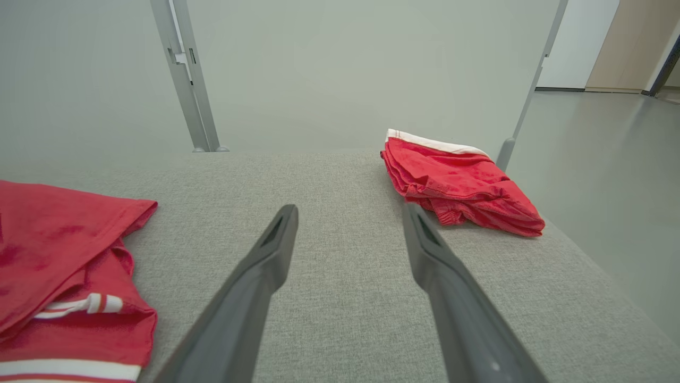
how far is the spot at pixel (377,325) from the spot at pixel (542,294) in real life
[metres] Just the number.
0.153
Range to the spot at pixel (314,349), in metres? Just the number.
0.186
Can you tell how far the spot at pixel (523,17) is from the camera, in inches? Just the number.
27.2
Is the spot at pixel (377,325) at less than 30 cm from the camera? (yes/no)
yes
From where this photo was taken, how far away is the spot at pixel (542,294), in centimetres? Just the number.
22.8
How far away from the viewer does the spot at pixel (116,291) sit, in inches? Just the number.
7.5
